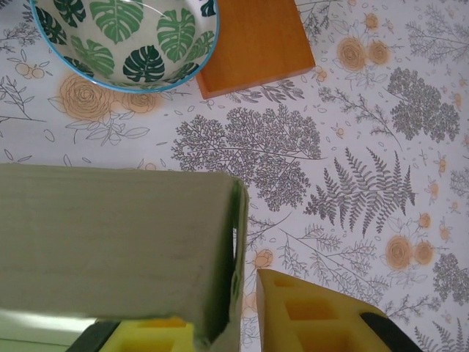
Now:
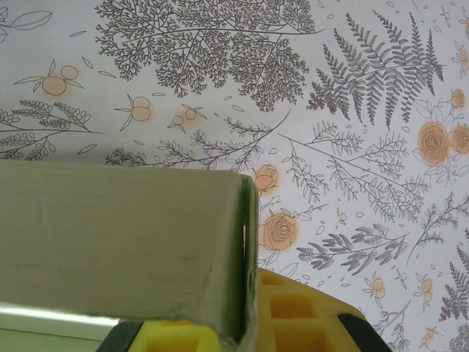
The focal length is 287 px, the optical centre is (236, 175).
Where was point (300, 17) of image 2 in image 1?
[311, 147]
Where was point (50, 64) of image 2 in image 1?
[140, 161]
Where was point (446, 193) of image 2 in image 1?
[403, 294]
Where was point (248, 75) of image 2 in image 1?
[266, 184]
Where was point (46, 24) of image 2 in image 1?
[144, 136]
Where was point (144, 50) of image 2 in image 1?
[200, 158]
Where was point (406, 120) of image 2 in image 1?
[379, 231]
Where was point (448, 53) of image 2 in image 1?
[421, 185]
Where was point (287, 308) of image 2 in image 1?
on the gripper
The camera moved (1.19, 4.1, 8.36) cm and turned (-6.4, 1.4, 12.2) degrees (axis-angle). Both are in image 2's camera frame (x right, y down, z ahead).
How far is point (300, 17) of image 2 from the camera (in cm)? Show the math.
Match in image 1: (311, 147)
Lens distortion: small
Corrected for the turn = (311, 147) rotated by (6.4, -1.4, -12.2) degrees = (294, 100)
Shift in y = 100 - 17 = 83 px
Pixels from centre = 100 - 175 = -75 px
Depth = (focal length × move down - pixels from centre × move ahead) / shift = (287 × 4.1 - (-75) × 8.36) / 83 = (1176.7 - (-627)) / 83 = 1803.7 / 83 = 21.7 cm
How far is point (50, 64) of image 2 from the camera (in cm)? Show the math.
Match in image 1: (140, 161)
Lens distortion: small
Corrected for the turn = (140, 161) rotated by (6.4, -1.4, -12.2) degrees = (127, 150)
Shift in y = 150 - 64 = 86 px
Pixels from centre = 150 - 175 = -25 px
Depth = (focal length × move down - pixels from centre × move ahead) / shift = (287 × 4.1 - (-25) × 8.36) / 86 = (1176.7 - (-209)) / 86 = 1385.7 / 86 = 16.1 cm
